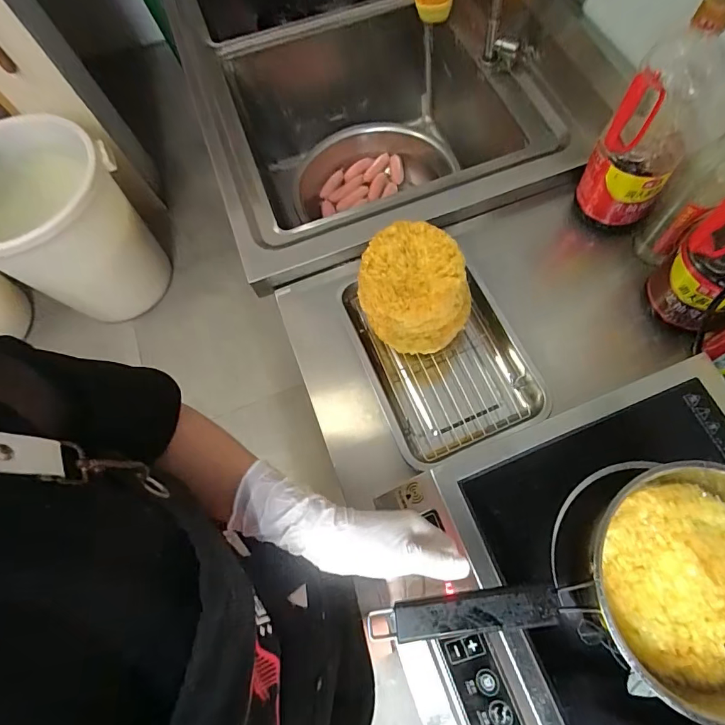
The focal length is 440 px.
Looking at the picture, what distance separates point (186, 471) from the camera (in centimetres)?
37.8

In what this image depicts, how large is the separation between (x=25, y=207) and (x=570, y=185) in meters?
1.427

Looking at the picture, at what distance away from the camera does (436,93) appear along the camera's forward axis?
1.102 meters

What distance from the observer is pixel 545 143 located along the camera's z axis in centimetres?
73.4

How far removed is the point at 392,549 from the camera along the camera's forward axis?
0.334 m

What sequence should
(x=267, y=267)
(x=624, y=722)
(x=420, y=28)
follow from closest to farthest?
(x=624, y=722) → (x=267, y=267) → (x=420, y=28)

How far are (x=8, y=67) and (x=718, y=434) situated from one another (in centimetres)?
177.4

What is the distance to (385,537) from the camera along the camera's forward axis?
1.107ft

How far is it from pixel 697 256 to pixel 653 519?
1.124ft

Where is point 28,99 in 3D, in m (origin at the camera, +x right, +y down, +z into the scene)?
(-0.910, -0.729, 1.343)

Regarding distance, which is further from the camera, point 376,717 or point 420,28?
point 376,717

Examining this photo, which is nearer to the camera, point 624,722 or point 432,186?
point 624,722

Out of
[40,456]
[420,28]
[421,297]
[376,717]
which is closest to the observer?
[40,456]

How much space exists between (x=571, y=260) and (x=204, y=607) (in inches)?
29.56

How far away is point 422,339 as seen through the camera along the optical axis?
590mm

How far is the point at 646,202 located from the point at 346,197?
65.4 cm

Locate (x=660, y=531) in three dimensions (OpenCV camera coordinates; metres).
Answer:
(0.260, 0.146, 0.354)

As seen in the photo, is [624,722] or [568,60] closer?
[624,722]

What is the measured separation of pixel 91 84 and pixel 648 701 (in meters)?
1.871

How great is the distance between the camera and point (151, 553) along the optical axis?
0.779 ft

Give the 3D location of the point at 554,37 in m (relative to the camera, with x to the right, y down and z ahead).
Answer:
(0.348, -0.581, 0.765)

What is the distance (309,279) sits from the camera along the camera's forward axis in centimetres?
72.0

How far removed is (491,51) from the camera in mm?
817
